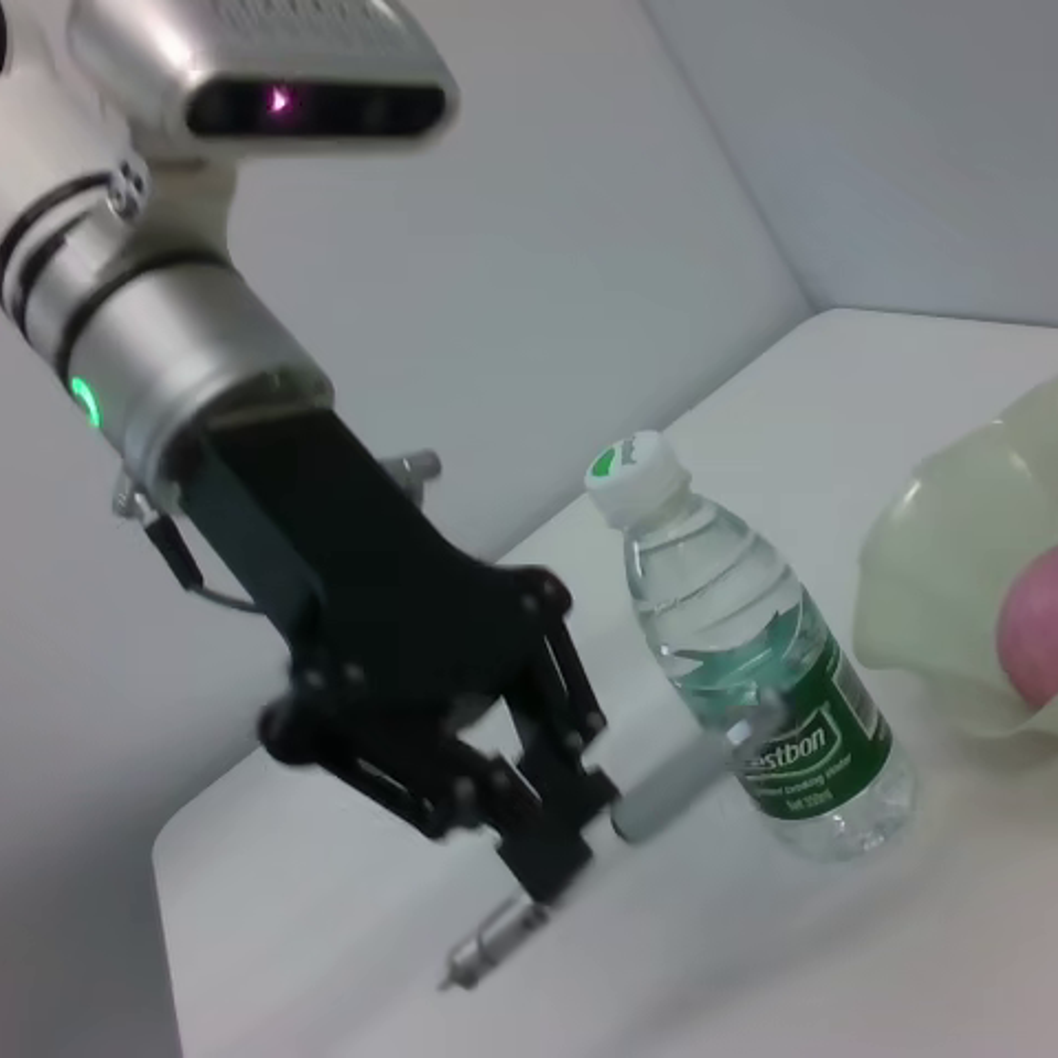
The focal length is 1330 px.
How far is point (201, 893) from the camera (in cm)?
76.5
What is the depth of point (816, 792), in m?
0.482
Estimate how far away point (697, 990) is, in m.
0.490
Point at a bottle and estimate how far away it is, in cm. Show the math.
Position in the image: (732, 627)
Edges: (615, 445), (874, 847)
Span in pixels = √((874 - 615)² + (847 - 445)²) = 478 px
Actual span ≈ 17.9 cm
Depth = focal length × actual span / span in pixels = 1330 × 17.9 / 478 = 49.8 cm
